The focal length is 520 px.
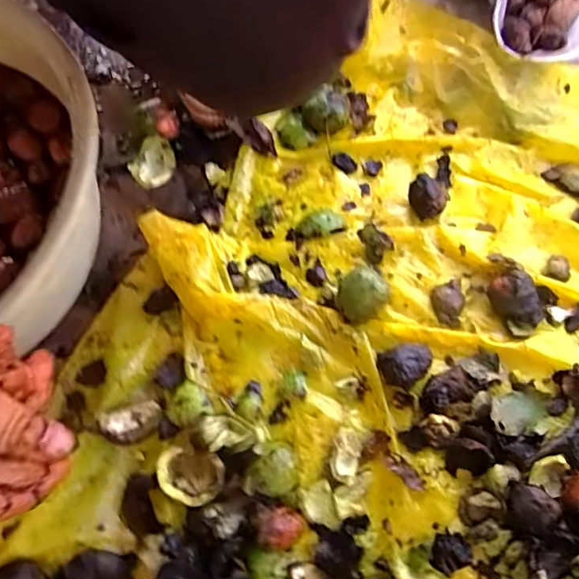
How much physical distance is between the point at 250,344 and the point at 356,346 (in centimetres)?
9.1

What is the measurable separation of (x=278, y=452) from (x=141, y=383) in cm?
13.0

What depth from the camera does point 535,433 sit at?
0.389 m

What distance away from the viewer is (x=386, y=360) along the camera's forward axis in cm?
41.5

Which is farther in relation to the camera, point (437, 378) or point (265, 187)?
point (265, 187)

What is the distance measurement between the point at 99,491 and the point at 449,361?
0.295 meters

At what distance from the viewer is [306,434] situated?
425mm

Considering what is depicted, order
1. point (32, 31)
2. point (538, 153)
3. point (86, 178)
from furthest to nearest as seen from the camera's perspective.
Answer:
point (538, 153), point (32, 31), point (86, 178)

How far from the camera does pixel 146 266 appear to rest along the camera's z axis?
1.633ft

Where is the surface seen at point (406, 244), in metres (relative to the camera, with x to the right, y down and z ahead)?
(0.107, -0.041, 0.465)

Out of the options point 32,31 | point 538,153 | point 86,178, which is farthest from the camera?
point 538,153

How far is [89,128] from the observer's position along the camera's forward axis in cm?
39.2

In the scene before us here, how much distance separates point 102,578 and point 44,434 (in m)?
0.181

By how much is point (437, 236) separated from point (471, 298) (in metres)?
0.065

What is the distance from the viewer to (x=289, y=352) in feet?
1.467

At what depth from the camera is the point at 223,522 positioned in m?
0.403

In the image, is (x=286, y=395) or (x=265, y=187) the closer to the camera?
(x=286, y=395)

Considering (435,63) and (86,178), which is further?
(435,63)

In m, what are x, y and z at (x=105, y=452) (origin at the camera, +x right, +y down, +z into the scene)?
(-0.142, 0.128, 0.433)

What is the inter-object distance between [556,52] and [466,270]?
22.0 cm

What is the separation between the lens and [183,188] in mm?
522

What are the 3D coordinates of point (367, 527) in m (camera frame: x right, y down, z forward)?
(0.061, 0.182, 0.393)

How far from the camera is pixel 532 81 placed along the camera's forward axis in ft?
1.547
